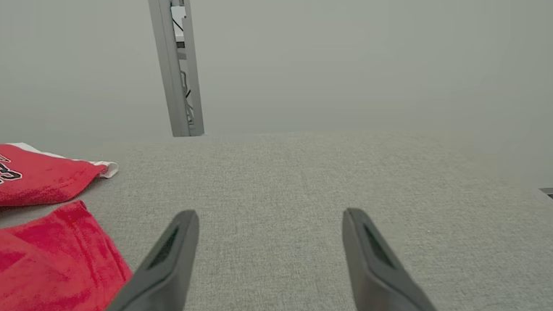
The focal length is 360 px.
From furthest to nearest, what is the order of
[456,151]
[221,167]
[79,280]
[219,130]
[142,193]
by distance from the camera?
[219,130]
[456,151]
[221,167]
[142,193]
[79,280]

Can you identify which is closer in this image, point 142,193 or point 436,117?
point 142,193

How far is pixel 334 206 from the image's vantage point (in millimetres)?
304

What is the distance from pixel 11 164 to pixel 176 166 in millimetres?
140

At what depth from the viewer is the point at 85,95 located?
678mm

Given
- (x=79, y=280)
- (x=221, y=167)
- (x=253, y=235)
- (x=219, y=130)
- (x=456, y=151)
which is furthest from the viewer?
(x=219, y=130)

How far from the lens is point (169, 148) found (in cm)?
40.4

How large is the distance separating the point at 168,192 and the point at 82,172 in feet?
0.25

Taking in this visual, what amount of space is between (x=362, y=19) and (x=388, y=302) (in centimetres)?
65.9

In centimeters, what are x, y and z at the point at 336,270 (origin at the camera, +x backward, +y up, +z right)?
(-23.7, -7.6, 3.9)

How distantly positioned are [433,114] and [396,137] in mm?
360

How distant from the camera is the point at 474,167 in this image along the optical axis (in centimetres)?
38.6

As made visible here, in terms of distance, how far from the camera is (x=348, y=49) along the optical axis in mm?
685

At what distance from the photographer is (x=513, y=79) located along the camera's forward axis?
73.5 centimetres

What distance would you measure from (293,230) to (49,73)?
24.10 inches

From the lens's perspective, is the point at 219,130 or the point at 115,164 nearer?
the point at 115,164

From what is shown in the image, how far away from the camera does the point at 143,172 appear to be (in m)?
0.35

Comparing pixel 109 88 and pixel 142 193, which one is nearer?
pixel 142 193

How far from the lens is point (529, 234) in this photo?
0.929 feet

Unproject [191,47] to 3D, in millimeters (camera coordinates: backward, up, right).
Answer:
(-666, 200, -158)

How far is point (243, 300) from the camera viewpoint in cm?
21.3

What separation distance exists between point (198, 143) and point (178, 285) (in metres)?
0.35

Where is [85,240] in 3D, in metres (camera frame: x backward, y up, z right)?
(-0.243, -0.059, -0.132)
